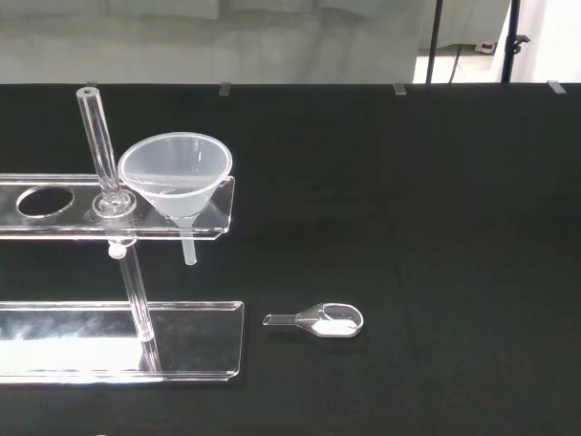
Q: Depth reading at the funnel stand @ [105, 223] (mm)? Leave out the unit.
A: 481
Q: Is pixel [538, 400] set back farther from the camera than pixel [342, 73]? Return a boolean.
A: False
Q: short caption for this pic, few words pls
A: Lab glassware and funnel stand on black table
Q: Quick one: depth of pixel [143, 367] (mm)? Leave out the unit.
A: 587
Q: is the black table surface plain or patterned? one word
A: Plain
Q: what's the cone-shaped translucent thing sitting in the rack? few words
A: a plastic funnel
